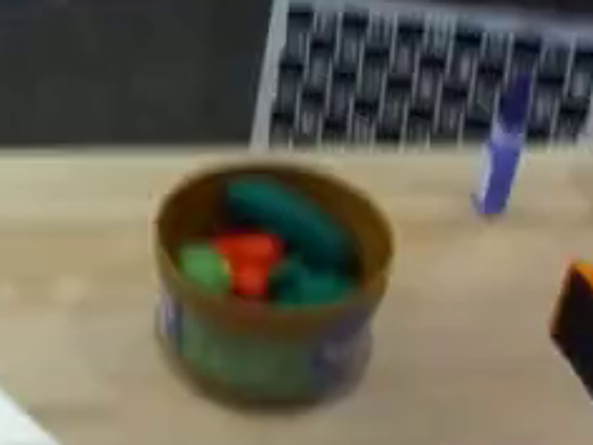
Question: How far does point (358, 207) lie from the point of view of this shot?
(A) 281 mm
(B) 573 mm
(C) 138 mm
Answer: B

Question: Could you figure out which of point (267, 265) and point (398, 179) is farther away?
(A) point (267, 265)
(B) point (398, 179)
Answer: B

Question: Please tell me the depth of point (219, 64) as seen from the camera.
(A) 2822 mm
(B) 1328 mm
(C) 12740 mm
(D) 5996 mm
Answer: A

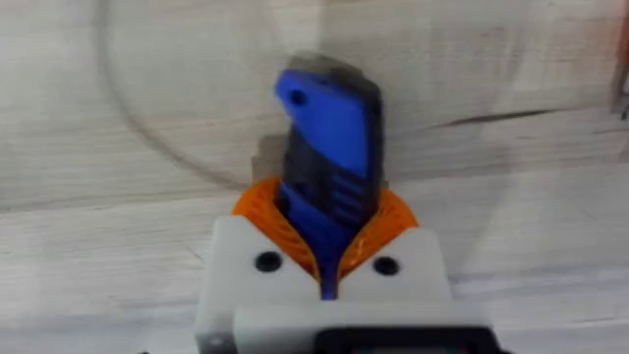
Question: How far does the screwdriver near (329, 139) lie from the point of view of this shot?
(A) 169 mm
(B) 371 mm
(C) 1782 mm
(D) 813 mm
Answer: A

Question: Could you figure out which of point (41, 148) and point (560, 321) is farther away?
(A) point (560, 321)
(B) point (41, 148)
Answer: A

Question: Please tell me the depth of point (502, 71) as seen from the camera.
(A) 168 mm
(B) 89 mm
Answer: A

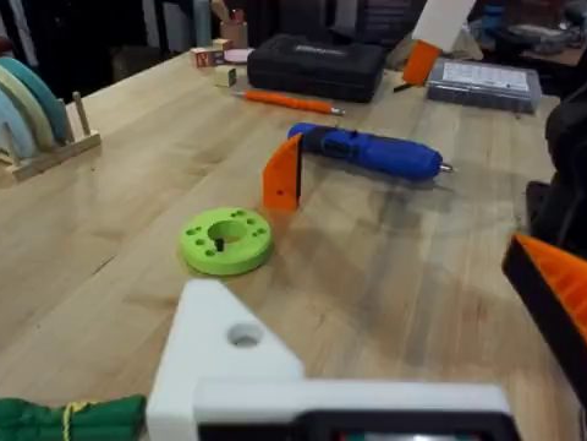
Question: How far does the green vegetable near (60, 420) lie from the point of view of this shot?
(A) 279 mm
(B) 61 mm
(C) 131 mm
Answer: A

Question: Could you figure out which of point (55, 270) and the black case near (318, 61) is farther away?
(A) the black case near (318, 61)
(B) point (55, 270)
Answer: A

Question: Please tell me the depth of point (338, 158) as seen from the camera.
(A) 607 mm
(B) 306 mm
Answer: A

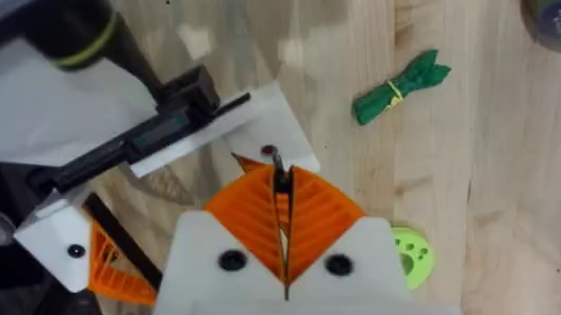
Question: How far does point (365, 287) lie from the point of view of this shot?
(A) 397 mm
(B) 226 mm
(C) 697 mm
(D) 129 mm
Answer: D

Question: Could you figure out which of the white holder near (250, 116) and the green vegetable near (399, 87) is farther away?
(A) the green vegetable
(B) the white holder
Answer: A

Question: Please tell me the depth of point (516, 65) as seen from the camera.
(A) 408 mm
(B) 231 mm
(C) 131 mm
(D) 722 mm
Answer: A

